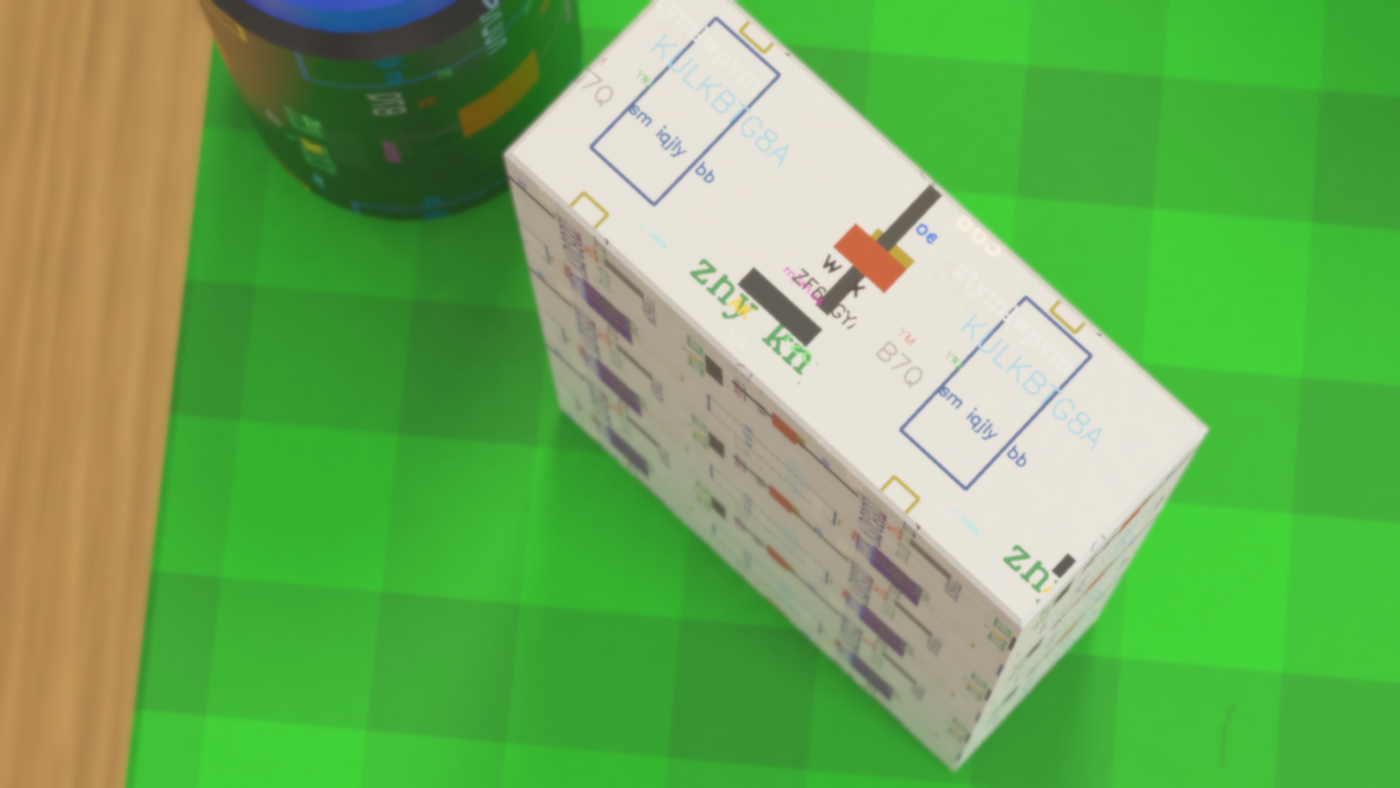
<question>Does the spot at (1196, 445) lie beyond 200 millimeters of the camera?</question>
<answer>Yes.</answer>
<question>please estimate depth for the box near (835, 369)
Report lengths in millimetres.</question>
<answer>545 millimeters.</answer>
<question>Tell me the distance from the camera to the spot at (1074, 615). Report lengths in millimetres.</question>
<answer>636 millimeters.</answer>
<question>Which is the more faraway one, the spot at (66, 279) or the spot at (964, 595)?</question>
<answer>The spot at (66, 279).</answer>
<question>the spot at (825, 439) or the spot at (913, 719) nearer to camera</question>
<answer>The spot at (825, 439).</answer>
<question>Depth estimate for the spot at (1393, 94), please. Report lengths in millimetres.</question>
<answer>735 millimeters.</answer>
